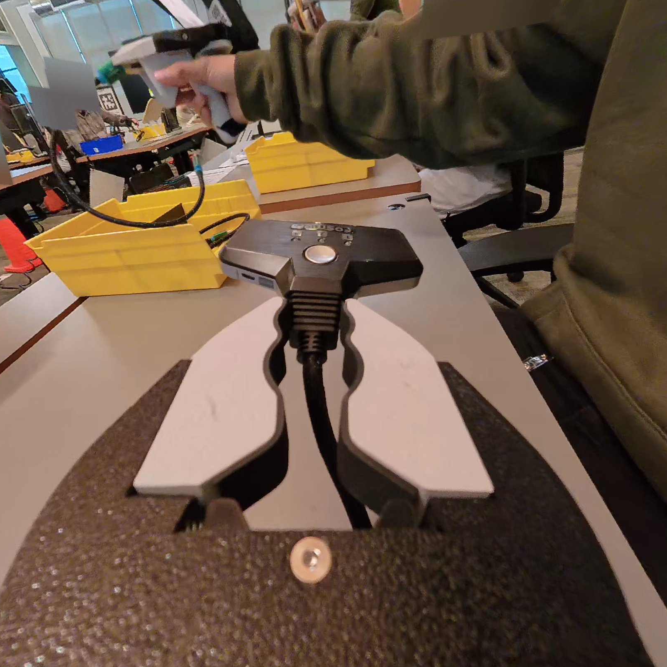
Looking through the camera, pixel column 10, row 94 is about 3036 millimetres away.
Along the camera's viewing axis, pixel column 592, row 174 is 286 millimetres out.
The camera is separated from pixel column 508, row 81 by 343 millimetres.
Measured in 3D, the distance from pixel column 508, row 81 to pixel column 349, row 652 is 451 millimetres.
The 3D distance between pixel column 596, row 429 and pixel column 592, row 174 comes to 204 millimetres.
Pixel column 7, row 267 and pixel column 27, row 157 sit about 2305 millimetres from each other.
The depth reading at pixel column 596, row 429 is 268 millimetres.
